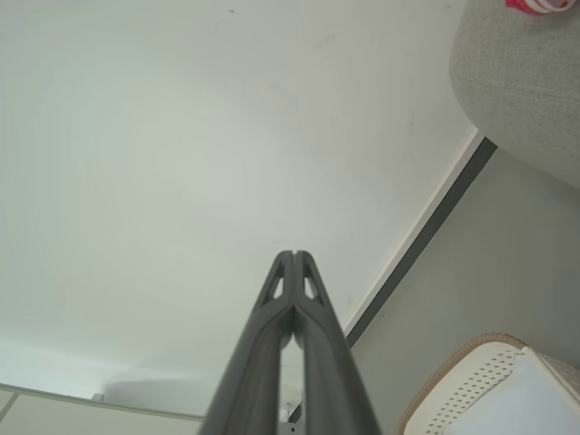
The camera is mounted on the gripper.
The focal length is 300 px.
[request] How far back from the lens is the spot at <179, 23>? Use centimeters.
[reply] 50.8
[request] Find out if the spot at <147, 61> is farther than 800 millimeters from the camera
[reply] No
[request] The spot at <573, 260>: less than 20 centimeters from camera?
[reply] No
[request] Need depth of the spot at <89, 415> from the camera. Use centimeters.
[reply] 75.3
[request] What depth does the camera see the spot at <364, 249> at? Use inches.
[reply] 29.0
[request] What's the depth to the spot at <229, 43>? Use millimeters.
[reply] 525
